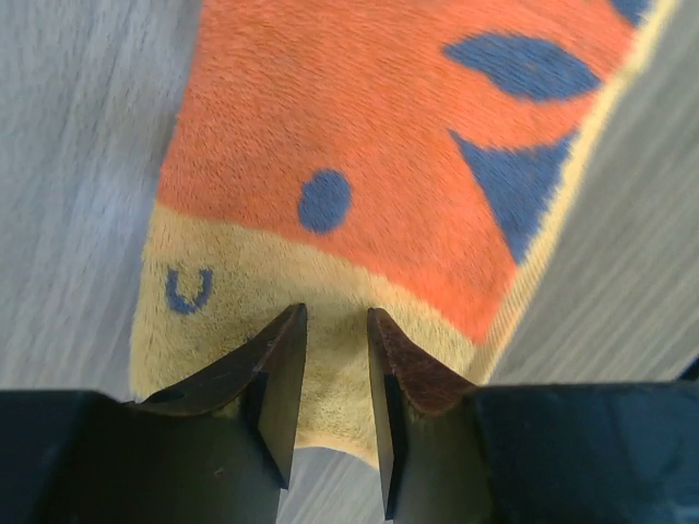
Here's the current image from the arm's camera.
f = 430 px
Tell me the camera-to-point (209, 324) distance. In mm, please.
About 144 mm
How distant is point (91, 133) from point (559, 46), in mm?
About 139 mm
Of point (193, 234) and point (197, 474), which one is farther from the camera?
Point (193, 234)
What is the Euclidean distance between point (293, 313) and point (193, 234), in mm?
About 39 mm
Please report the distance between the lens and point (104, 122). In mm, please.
About 114 mm
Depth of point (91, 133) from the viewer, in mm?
About 115 mm
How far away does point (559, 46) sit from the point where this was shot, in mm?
About 130 mm
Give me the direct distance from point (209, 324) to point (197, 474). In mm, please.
About 93 mm
